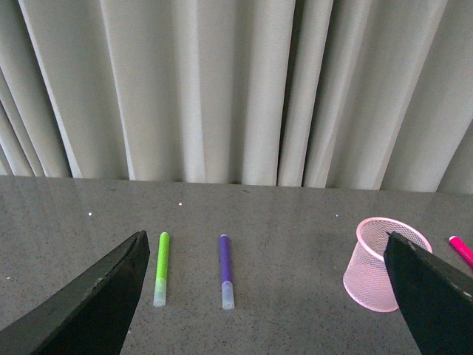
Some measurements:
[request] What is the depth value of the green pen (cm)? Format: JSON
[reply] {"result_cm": 46.0}
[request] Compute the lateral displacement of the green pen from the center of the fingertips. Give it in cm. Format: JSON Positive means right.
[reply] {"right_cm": -12.2}
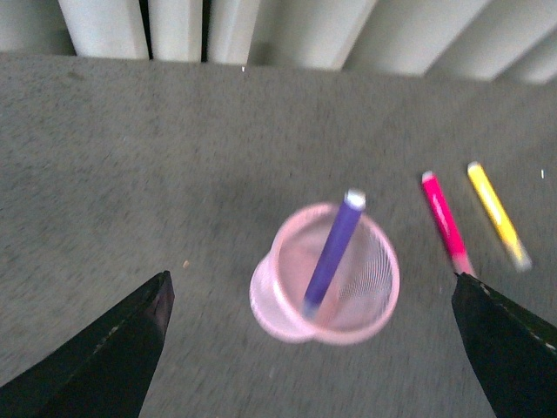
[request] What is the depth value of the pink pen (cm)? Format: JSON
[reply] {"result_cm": 38.9}
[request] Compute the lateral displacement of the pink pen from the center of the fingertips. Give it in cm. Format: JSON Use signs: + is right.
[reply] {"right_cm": 17.3}
